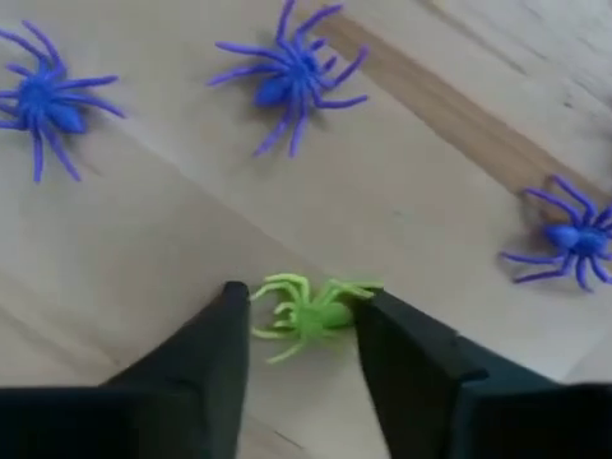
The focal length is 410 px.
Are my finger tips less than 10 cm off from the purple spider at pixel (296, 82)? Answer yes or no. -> Yes
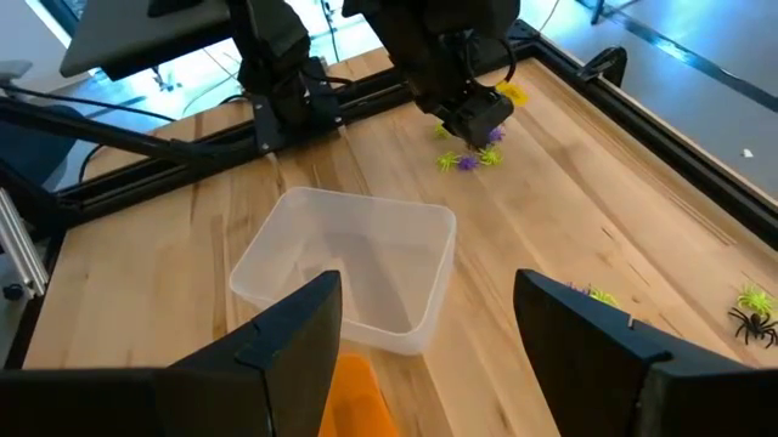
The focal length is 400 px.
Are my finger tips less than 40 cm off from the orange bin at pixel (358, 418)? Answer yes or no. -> Yes
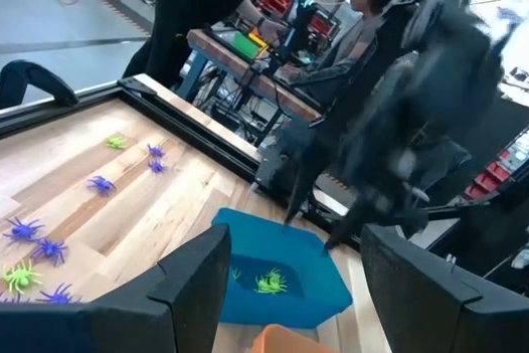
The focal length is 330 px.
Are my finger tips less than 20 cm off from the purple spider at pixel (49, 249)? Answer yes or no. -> No
